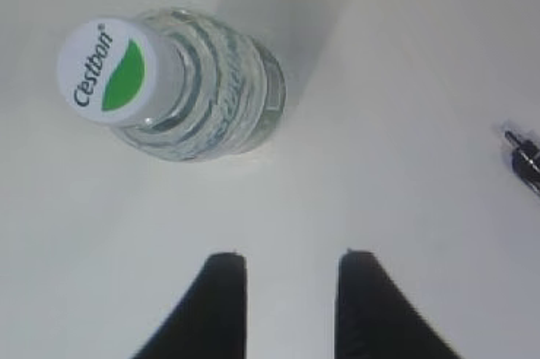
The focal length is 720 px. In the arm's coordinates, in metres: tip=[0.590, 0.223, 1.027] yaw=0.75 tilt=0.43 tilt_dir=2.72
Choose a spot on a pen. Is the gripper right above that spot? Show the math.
Pen: at (533, 165)
Going straight down, the gripper lands at: (368, 193)
Gap right in the image ≈ 0.079 m
Gap up in the image ≈ 0.016 m
Image right, in the arm's axes = (cos(yaw), sin(yaw)) = (cos(0.75), sin(0.75)) = (0.732, 0.682)
Image up, in the arm's axes = (-sin(yaw), cos(yaw)) = (-0.682, 0.732)
Move = gap right · image right + gap up · image up = 0.079 · (0.732, 0.682) + 0.016 · (-0.682, 0.732) = (0.047, 0.066) m
Target = tip + move = (0.590, 0.223) + (0.047, 0.066) = (0.637, 0.289) m
Length of the move = √(0.047² + 0.066²) = 0.081 m
Lined up (within 0.02 m)? 0.081 ≥ 0.02, so no
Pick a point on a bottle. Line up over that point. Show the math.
Bottle: at (186, 88)
Going straight down, the gripper lands at: (368, 193)
Gap right in the image ≈ -0.048 m
Gap up in the image ≈ 0.043 m
Image right, in the arm's axes = (cos(yaw), sin(yaw)) = (cos(0.75), sin(0.75)) = (0.732, 0.682)
Image up, in the arm's axes = (-sin(yaw), cos(yaw)) = (-0.682, 0.732)
Move = gap right · image right + gap up · image up = -0.048 · (0.732, 0.682) + 0.043 · (-0.682, 0.732) = (-0.064, -0.001) m
Target = tip + move = (0.590, 0.223) + (-0.064, -0.001) = (0.526, 0.222) m
Length of the move = √((-0.064)² + (-0.001)²) = 0.064 m
Lined up to begin with (within 0.02 m)? 0.064 ≥ 0.02, so no
